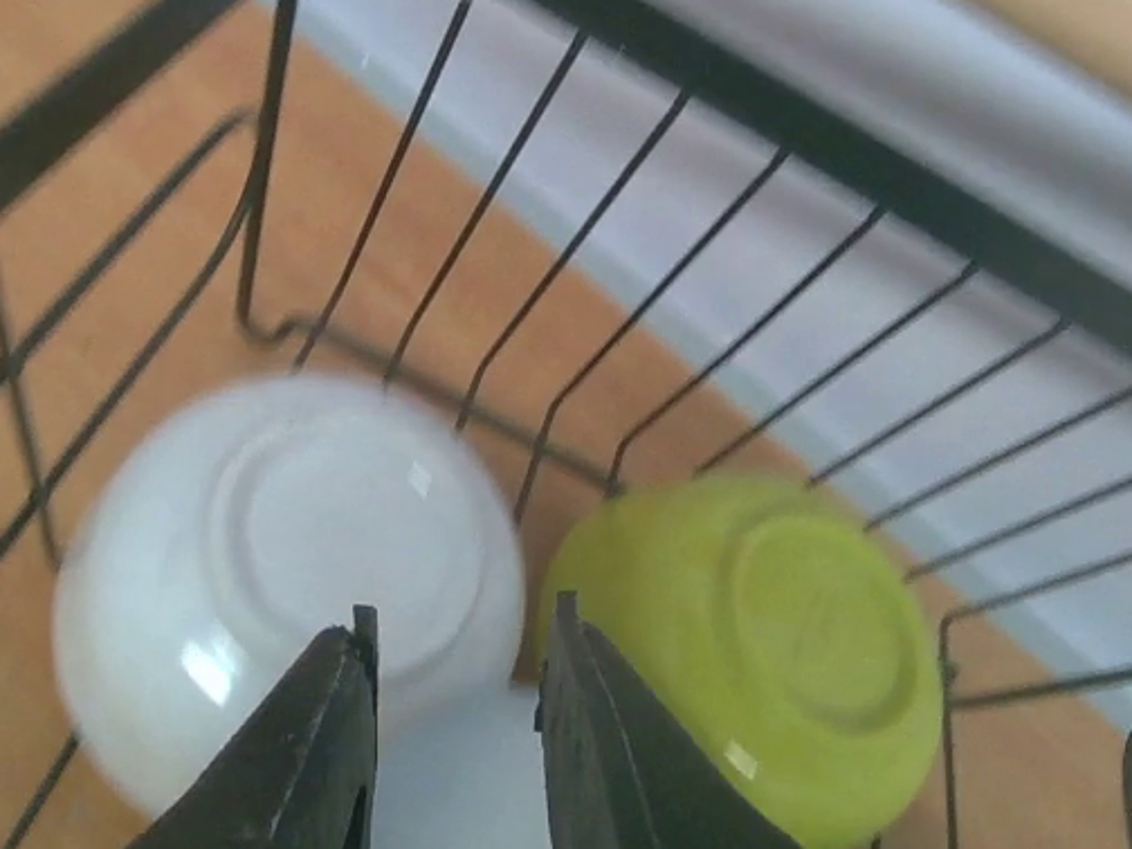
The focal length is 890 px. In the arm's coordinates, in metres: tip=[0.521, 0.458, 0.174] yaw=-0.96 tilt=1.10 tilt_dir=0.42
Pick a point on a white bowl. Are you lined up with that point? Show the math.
White bowl: pixel (295, 499)
Spot straight below the gripper: (233, 839)
Offset right in the picture ≈ -0.007 m (measured parallel to the ground, though from here the point appears right of the landing spot)
Offset up in the picture ≈ 0.055 m
Picture right, in the arm's axes = (cos(yaw), sin(yaw)) = (cos(-0.96), sin(-0.96)) = (0.574, -0.819)
Picture up, in the arm's axes = (-sin(yaw), cos(yaw)) = (0.819, 0.574)
Move = offset right × picture right + offset up × picture up = -0.007 × (0.574, -0.819) + 0.055 × (0.819, 0.574) = (0.041, 0.037) m
Target = tip + move = (0.521, 0.458) + (0.041, 0.037) = (0.562, 0.495) m
Distance to move = √(0.041² + 0.037²) = 0.055 m
Lined up (within 0.02 m)? 0.055 ≥ 0.02, so no
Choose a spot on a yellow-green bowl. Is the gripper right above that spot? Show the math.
Yellow-green bowl: pixel (755, 607)
Spot straight below the gripper: (233, 839)
Offset right in the picture ≈ 0.108 m
Offset up in the picture ≈ 0.048 m
Picture right, in the arm's axes = (cos(yaw), sin(yaw)) = (cos(-0.96), sin(-0.96)) = (0.574, -0.819)
Picture up, in the arm's axes = (-sin(yaw), cos(yaw)) = (0.819, 0.574)
Move = offset right × picture right + offset up × picture up = 0.108 × (0.574, -0.819) + 0.048 × (0.819, 0.574) = (0.101, -0.061) m
Target = tip + move = (0.521, 0.458) + (0.101, -0.061) = (0.622, 0.397) m
Distance to move = √(0.101² + (-0.061)²) = 0.118 m
Lined up (within 0.02 m)? 0.118 ≥ 0.02, so no
